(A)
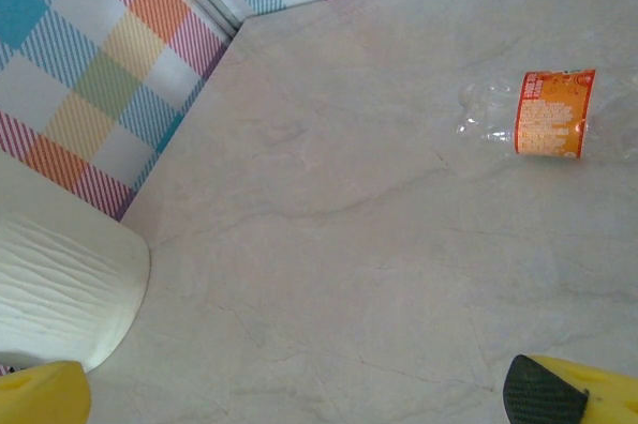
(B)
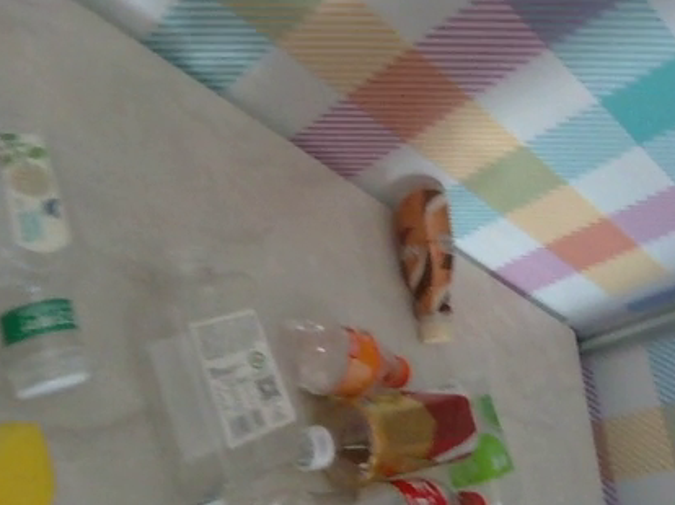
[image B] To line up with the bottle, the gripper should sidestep left.
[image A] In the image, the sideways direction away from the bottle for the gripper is left.
